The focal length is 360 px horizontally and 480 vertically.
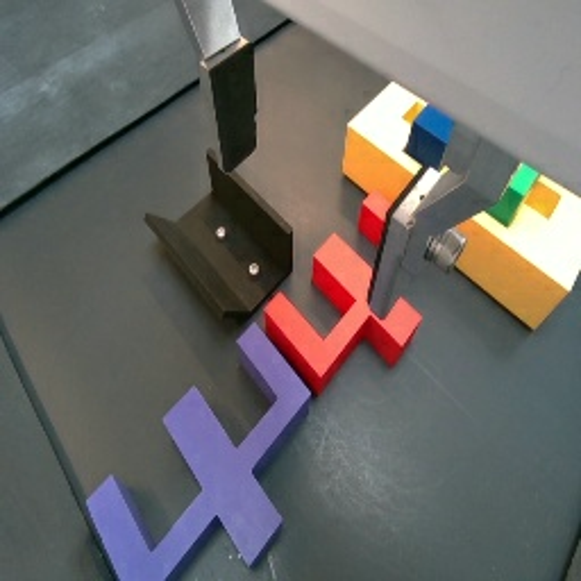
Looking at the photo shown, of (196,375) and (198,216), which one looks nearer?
(196,375)

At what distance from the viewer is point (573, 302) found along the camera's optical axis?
344mm

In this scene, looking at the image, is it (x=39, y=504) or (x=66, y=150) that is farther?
(x=66, y=150)

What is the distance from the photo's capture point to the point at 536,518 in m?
0.264

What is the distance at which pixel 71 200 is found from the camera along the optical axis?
1.321ft

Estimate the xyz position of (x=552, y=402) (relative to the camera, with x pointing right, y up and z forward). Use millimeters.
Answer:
(231, -73, 302)

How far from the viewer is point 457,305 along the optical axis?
1.128 feet

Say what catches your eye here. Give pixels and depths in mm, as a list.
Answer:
- fixture [223,248]: 364 mm
- board [504,257]: 313 mm
- red block [348,334]: 296 mm

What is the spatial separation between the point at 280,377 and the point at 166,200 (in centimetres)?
22.0

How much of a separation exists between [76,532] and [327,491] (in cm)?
18.3

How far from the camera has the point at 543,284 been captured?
0.979 ft

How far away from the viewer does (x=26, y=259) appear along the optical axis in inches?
14.44

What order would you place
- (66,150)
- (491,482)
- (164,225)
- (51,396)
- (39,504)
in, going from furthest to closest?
(66,150) > (164,225) > (51,396) > (491,482) > (39,504)

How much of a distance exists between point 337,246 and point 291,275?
0.053 metres

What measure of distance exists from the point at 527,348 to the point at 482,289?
5.6cm

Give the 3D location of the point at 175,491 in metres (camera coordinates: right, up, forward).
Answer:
(-0.084, -0.117, 0.272)

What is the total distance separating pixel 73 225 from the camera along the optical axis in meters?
0.387

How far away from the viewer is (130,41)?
0.444 metres
